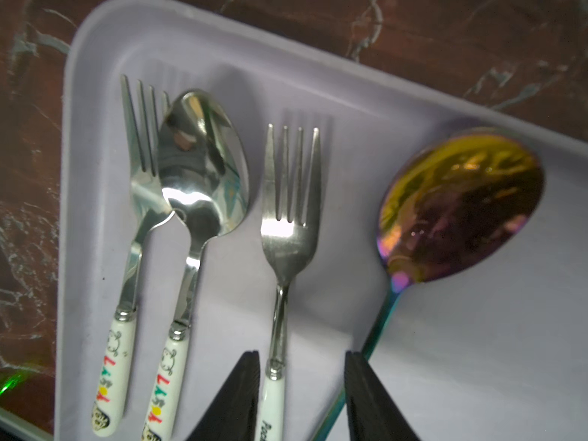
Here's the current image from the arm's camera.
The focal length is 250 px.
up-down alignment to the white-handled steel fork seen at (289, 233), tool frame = Up by 1.5 inches.
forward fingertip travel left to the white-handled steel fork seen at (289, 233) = 1.1 inches.
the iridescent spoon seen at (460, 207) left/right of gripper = Right.
